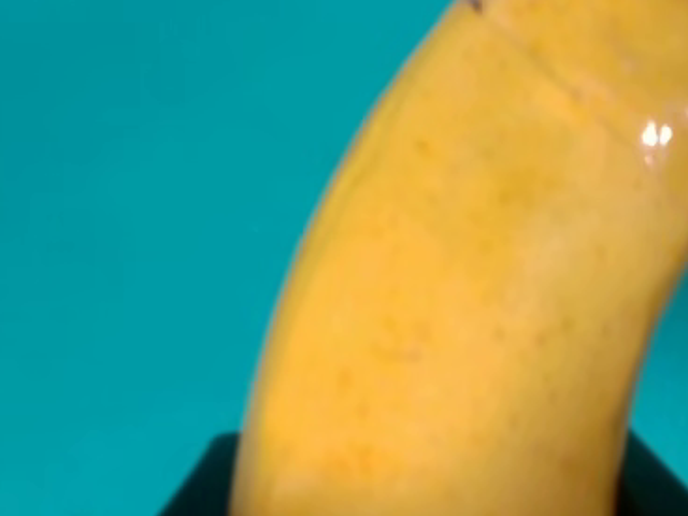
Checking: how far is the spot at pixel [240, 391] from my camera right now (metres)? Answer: About 0.311 m
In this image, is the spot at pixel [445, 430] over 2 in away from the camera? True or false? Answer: True
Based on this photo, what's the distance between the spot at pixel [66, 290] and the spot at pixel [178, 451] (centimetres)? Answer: About 5.7 cm
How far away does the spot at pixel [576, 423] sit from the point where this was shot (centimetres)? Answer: About 8.6 cm
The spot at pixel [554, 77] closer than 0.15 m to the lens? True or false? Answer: True
